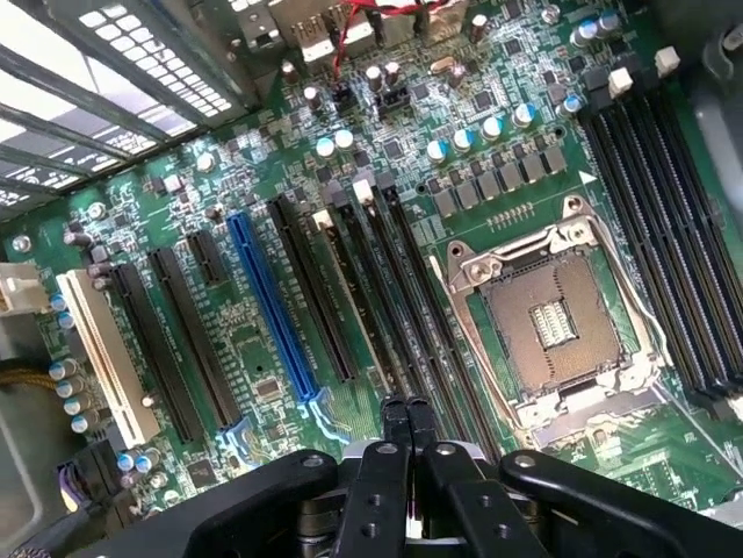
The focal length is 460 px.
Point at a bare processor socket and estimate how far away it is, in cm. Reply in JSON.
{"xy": [557, 320], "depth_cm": 20.9}
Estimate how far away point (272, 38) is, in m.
0.19
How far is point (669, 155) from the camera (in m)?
0.20
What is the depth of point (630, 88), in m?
0.19
